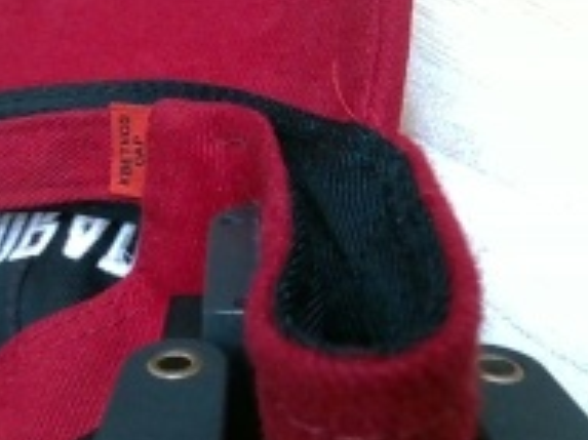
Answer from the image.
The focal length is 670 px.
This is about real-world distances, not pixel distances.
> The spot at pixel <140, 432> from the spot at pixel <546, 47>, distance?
roughly 128 mm
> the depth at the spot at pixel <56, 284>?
I'd estimate 144 mm.
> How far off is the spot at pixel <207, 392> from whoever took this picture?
Roughly 72 mm.
